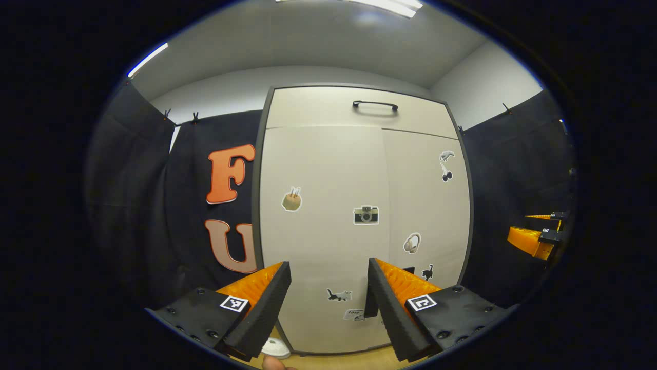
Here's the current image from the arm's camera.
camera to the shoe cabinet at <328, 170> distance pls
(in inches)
14.4
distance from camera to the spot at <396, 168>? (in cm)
37.8
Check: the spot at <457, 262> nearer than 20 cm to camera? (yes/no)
no
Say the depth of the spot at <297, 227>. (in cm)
34.1
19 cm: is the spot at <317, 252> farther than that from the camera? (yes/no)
yes
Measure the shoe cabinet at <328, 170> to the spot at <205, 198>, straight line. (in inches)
27.9
